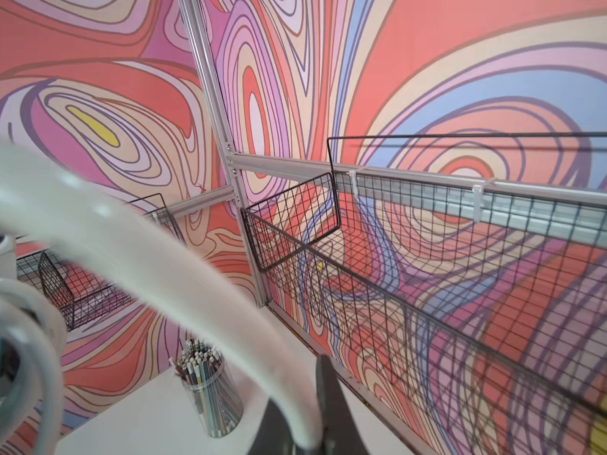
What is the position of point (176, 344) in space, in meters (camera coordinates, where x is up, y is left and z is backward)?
(-0.320, 0.372, -0.750)

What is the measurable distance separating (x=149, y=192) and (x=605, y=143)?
2.461 ft

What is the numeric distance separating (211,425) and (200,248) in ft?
1.32

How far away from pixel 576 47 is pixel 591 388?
11.73 inches

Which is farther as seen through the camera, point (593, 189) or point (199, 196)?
point (199, 196)

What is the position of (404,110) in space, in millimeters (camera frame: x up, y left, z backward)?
(135, -125, -314)

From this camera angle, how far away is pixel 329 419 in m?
0.07

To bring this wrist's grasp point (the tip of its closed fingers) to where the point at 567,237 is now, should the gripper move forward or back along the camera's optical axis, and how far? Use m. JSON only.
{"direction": "forward", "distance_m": 0.097}

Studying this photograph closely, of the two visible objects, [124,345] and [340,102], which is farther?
[124,345]

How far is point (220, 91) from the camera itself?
652 mm

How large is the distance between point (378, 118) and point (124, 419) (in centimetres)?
79.0

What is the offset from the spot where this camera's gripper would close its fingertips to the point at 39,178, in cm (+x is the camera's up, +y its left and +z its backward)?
(5.7, 3.9, 5.9)

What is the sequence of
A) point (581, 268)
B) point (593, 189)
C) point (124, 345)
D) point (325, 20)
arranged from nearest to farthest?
point (593, 189) < point (581, 268) < point (325, 20) < point (124, 345)

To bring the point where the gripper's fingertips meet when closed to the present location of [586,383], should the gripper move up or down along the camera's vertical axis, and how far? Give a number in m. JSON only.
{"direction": "down", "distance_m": 0.097}

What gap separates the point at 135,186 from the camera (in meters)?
0.61

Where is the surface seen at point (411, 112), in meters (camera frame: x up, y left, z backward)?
(0.130, -0.131, -0.309)

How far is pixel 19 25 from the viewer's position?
17.83 inches

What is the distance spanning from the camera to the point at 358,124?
37.5cm

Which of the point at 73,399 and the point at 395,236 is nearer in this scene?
the point at 395,236

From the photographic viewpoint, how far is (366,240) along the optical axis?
44.2 cm

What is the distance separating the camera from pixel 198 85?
0.64 metres

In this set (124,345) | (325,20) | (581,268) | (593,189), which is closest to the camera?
(593,189)

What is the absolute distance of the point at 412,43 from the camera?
28.2 cm

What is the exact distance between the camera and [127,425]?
57.2 centimetres

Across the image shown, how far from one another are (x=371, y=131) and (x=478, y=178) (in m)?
0.16

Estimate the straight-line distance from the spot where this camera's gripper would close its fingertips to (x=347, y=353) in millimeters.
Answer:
562

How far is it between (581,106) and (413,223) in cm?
19.0
